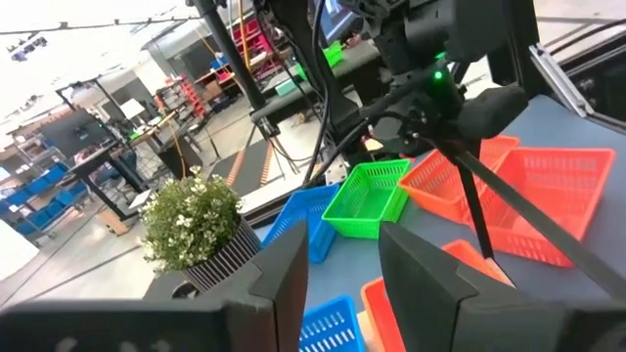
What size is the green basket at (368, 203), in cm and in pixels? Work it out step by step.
True size ≈ 16.5 cm
Edges: (347, 236), (397, 160)
Size in the image = √((397 - 347)² + (236 - 160)²) = 91 px
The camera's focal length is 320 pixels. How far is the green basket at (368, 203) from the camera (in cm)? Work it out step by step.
Distance = focal length · true size / size in the image = 320 · 16.5 / 91 = 58.0 cm
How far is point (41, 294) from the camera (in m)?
3.370
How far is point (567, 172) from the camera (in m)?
0.396
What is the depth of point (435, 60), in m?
0.292
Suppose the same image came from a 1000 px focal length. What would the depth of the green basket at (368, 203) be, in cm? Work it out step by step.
Distance = focal length · true size / size in the image = 1000 · 16.5 / 91 = 181.3 cm
